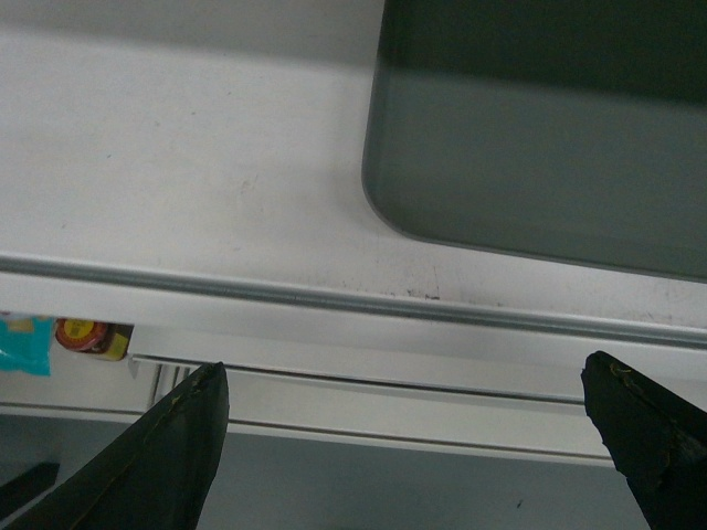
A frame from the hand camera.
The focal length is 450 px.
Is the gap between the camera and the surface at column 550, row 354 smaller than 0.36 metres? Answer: Yep.
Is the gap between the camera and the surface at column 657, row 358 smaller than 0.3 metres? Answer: Yep.
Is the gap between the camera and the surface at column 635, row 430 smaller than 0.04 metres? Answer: Nope.
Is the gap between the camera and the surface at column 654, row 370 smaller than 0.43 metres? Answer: Yep.
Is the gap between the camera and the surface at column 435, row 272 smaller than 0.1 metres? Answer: Nope.
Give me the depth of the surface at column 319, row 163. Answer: 22.0 centimetres from the camera.
